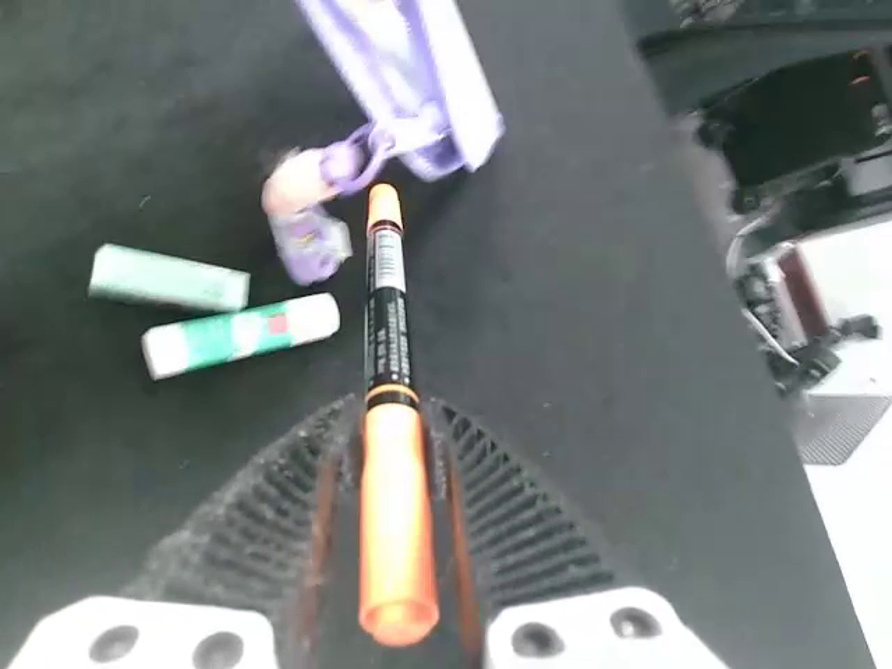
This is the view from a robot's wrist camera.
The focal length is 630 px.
If I poke the white-capped green tube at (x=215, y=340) on its right side, will it slide toward the centre of the photo?
no
Suppose the photo fades out column by column, beginning on the right. Is the white-capped green tube gone before the middle of the picture?
no
